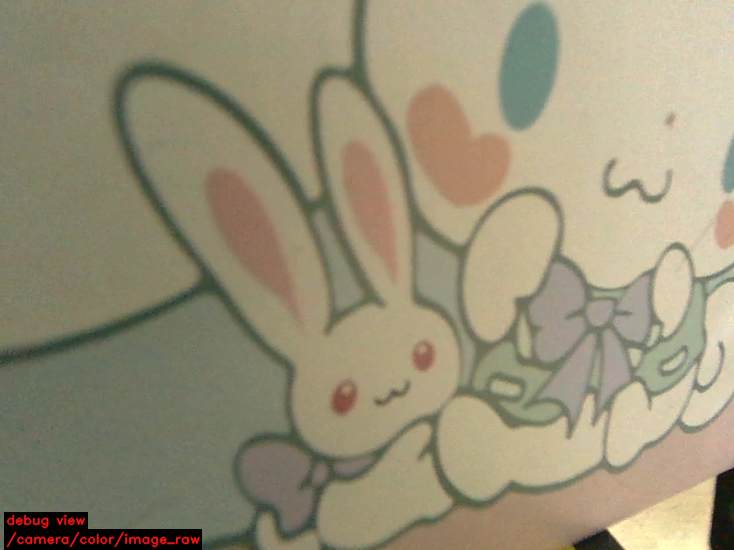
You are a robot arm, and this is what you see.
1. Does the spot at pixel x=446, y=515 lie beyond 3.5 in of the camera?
No
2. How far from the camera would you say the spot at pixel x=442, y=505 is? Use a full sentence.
From the lens, the spot at pixel x=442, y=505 is about 1.7 in away.
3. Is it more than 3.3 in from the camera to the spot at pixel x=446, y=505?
No
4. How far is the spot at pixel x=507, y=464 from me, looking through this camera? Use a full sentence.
In camera coordinates, the spot at pixel x=507, y=464 has a depth of 1.8 in.
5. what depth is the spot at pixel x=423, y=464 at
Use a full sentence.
The z-distance from the camera to the spot at pixel x=423, y=464 is 1.7 in.
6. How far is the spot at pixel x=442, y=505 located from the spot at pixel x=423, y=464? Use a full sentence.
The actual distance between the spot at pixel x=442, y=505 and the spot at pixel x=423, y=464 is close to 0.2 in.
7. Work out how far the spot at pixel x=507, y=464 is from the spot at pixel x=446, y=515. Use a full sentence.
The real-world distance between the spot at pixel x=507, y=464 and the spot at pixel x=446, y=515 is approximately 0.3 in.
